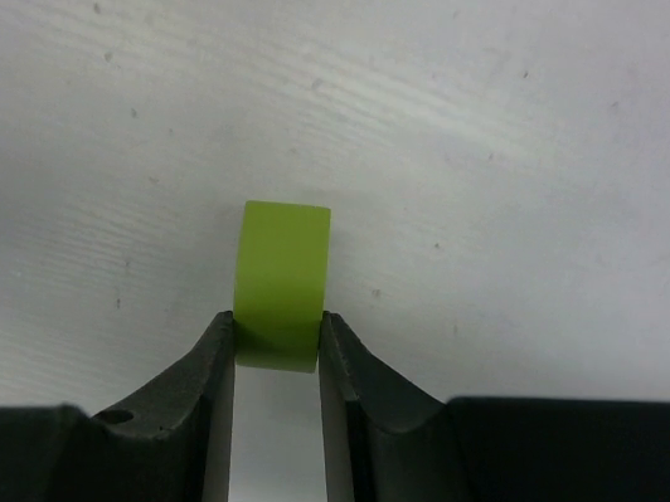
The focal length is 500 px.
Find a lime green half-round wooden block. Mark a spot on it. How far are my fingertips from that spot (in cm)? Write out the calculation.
Where the fingertips would meet: pixel (281, 316), depth ~ 14.9 cm
Lime green half-round wooden block: pixel (282, 256), depth ~ 13.9 cm
Ahead = object depth - fingertip depth = 13.9 - 14.9 = -1.0 cm
Right of the fingertips ~ 0.0 cm
Down from the fingertips ~ -1.8 cm
Total distance = sqrt(ahead**2 + right**2 + down**2) = sqrt((-1.0)**2 + 0.0**2 + (-1.8)**2) = 2.1 cm
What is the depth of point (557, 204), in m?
0.176
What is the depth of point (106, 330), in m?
0.182
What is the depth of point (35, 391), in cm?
18.6
